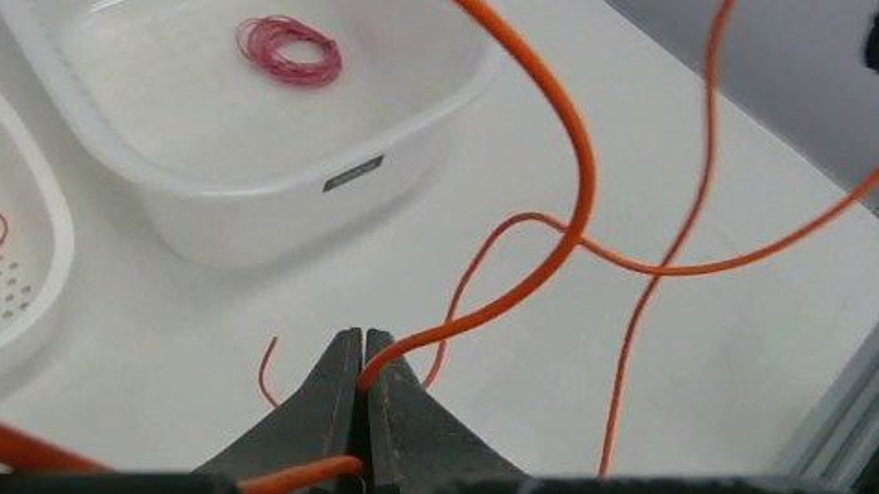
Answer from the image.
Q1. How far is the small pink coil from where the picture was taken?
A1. The camera sees the small pink coil at a depth of 61.9 centimetres.

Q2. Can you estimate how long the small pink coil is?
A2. Lengthwise, the small pink coil comes in at around 9.9 centimetres.

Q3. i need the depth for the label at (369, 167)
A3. The photo places the label at (369, 167) at a depth of 46.7 centimetres.

